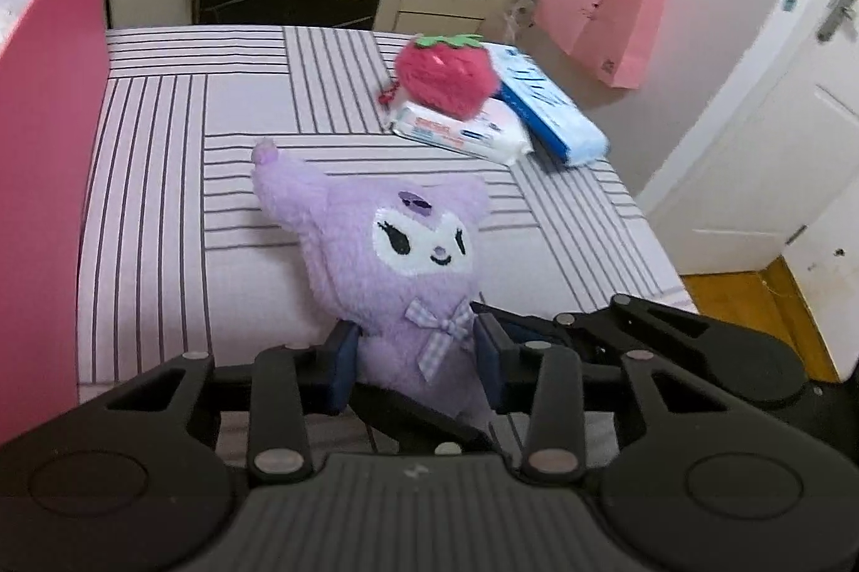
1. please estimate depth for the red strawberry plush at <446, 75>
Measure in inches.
The red strawberry plush at <446, 75> sits about 9.6 inches away.
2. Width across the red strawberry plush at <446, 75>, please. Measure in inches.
Around 2.4 inches across.
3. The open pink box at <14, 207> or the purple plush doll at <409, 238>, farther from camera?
It would be the purple plush doll.
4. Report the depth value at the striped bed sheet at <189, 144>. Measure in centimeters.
That's 22.5 centimeters.
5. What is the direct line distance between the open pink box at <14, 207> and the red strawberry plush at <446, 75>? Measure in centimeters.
21.1 centimeters
